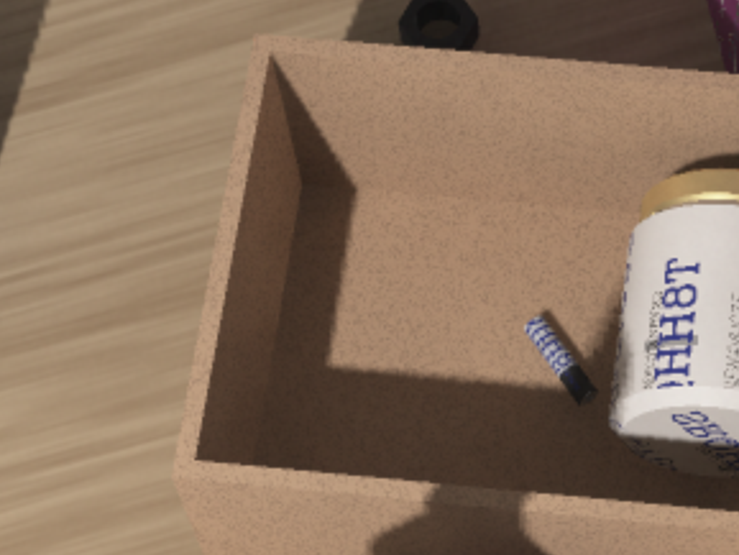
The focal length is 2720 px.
Q: How far away does the jar near x=722, y=326 sit from the point where this was shot? Answer in cm.
A: approximately 109.2 cm
Q: Give the 3D distance separating the spot at x=213, y=295 and the jar near x=722, y=326. Answer in cm.
A: approximately 20.5 cm
Q: Let me know the depth of the spot at x=200, y=517. Answer in cm.
A: approximately 109.3 cm
